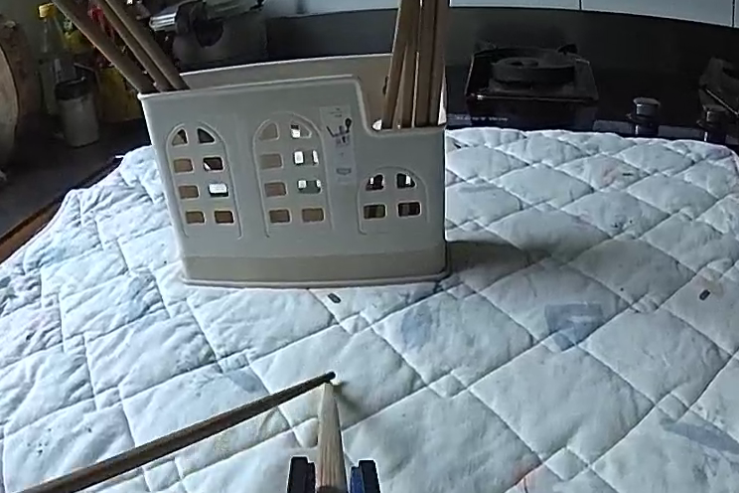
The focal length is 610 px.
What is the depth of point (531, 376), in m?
0.311
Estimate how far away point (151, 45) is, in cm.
32.5
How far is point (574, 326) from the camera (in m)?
0.342
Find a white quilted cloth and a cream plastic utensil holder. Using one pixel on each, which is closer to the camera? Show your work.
White quilted cloth: at (632, 412), depth ≈ 27.7 cm
Cream plastic utensil holder: at (284, 184), depth ≈ 37.4 cm
Compare the depths: 27.7 < 37.4
Closer to the camera: white quilted cloth
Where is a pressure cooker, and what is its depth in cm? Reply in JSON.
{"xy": [207, 27], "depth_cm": 94.8}
